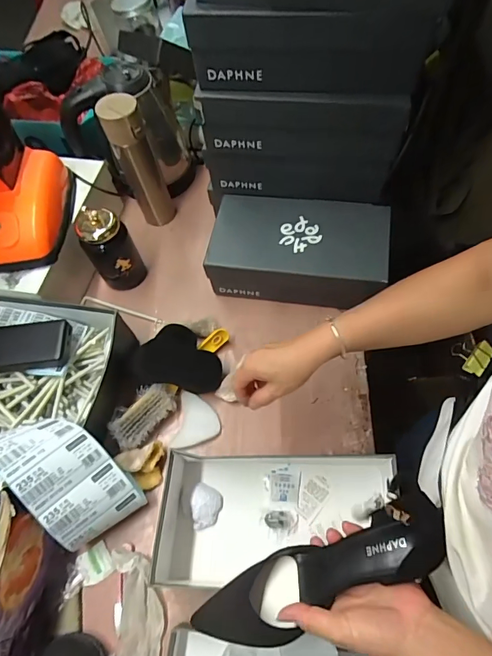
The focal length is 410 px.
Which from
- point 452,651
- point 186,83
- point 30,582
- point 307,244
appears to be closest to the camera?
point 452,651

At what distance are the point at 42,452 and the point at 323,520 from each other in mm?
373

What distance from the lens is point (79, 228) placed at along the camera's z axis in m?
0.667

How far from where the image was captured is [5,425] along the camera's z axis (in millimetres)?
641

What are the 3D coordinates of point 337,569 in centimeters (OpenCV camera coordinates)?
(9.0, 23.5, 38.7)

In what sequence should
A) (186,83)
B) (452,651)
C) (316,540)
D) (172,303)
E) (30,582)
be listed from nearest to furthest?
(452,651) < (316,540) < (30,582) < (172,303) < (186,83)

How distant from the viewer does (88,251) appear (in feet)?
2.282

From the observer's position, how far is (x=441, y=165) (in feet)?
2.556

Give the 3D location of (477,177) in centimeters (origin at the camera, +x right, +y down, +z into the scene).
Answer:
(46.5, -30.1, 77.8)

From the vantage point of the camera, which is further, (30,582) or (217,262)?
(217,262)

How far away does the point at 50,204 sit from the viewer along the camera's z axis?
0.694 m

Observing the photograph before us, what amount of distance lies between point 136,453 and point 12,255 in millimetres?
354

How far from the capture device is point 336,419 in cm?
62.5

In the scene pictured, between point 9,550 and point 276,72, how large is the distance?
2.203 feet

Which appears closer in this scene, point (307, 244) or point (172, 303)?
point (307, 244)

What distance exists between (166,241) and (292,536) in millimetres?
582

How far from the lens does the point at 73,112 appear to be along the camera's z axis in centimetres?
72.6

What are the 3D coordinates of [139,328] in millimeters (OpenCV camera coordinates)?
(-186, 1, 745)

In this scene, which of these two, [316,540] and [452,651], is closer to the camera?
[452,651]

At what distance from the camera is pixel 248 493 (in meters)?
0.590

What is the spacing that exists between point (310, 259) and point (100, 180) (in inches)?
17.56

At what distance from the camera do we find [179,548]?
0.567 m

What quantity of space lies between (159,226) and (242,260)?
0.265 m
